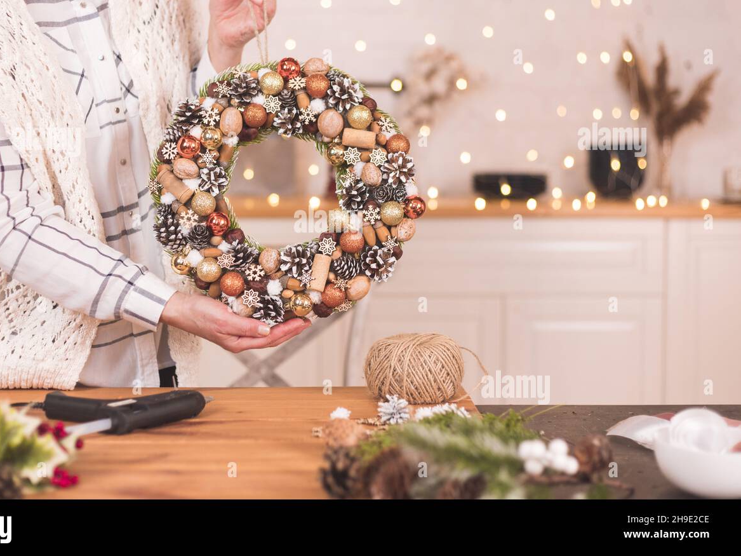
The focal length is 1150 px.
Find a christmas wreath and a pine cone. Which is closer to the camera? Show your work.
Christmas wreath: at (335, 140), depth ≈ 133.3 cm
Pine cone: at (341, 474), depth ≈ 103.6 cm
Comparison: 103.6 < 133.3
Answer: pine cone
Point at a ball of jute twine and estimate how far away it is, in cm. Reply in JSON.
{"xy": [418, 368], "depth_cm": 126.2}
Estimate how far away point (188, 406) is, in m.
1.218
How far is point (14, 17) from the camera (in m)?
1.354
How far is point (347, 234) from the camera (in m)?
1.322
